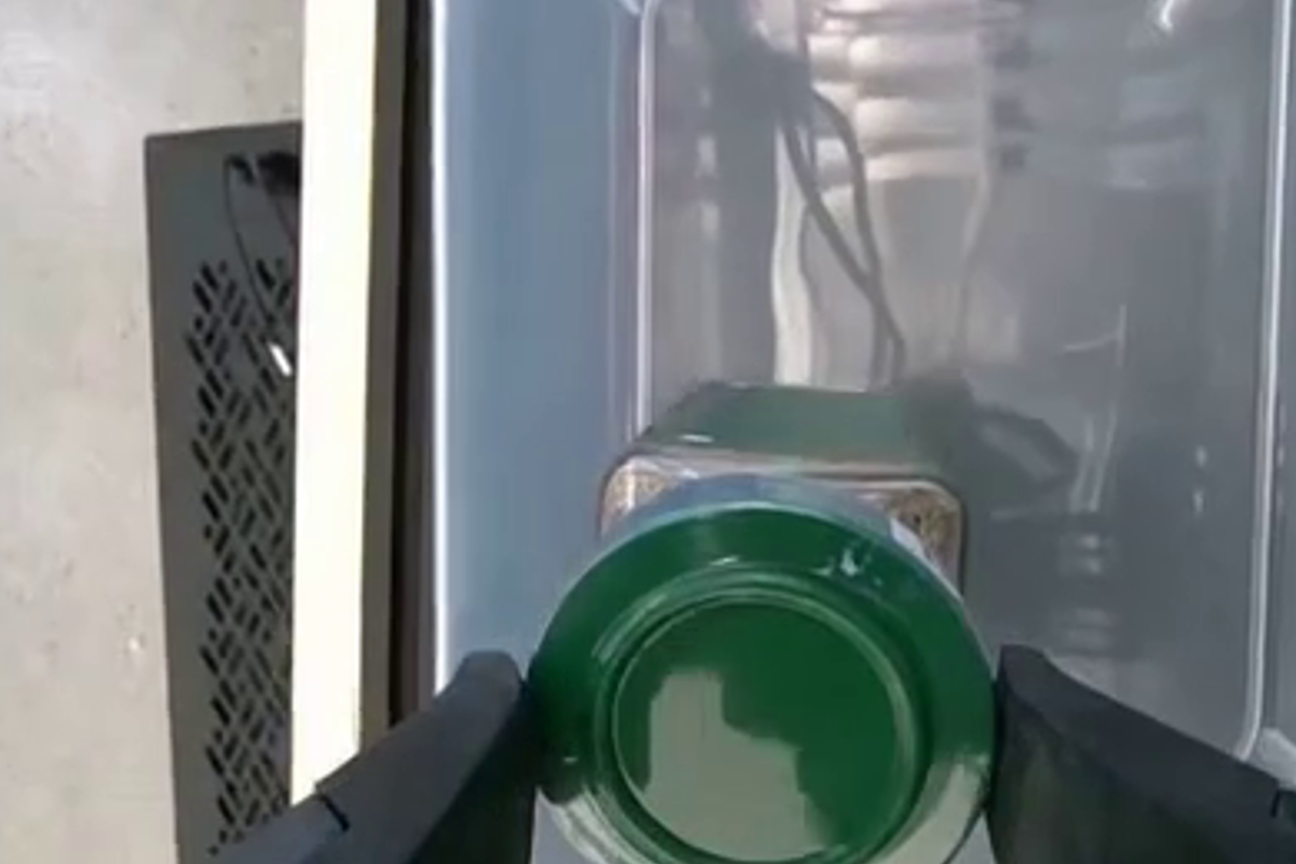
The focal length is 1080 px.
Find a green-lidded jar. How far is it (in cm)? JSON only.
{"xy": [759, 679], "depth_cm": 9.5}
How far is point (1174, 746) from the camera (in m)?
0.081
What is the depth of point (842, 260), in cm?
20.0
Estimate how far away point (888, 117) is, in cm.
19.7
